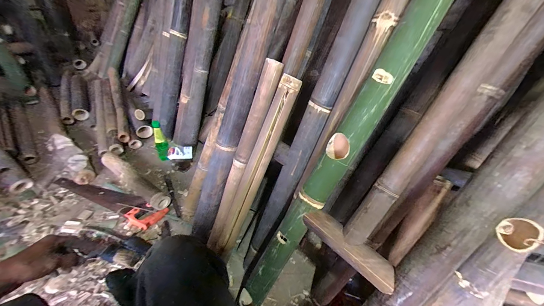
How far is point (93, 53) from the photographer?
1621 mm

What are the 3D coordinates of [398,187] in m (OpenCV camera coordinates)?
(0.242, 0.065, 0.440)

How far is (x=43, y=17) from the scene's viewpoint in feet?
4.609

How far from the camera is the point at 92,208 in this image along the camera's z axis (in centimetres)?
84.3

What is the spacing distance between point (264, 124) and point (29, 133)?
121.7 centimetres

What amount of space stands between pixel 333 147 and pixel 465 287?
13.47 inches

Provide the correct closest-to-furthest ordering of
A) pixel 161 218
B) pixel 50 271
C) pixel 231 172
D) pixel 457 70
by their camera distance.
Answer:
pixel 457 70 < pixel 50 271 < pixel 231 172 < pixel 161 218

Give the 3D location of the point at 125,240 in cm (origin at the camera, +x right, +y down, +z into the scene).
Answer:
(-50.3, 30.1, 78.7)

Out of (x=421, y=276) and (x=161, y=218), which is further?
(x=161, y=218)

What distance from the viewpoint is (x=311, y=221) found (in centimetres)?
52.5

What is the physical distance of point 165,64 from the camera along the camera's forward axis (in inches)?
41.10

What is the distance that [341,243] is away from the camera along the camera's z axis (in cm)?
48.8

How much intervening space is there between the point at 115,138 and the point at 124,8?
848 millimetres

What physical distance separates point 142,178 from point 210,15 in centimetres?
68.6

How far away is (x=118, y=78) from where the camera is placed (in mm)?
1418

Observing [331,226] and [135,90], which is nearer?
[331,226]

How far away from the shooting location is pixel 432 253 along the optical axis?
0.393m

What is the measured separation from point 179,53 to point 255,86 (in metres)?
0.601

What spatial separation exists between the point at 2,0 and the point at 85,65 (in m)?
0.539

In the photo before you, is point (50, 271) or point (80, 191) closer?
point (50, 271)

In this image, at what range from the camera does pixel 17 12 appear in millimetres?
1190

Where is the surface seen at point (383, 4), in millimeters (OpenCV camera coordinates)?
(222, -294, 455)

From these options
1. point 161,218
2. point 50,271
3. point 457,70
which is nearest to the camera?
point 457,70
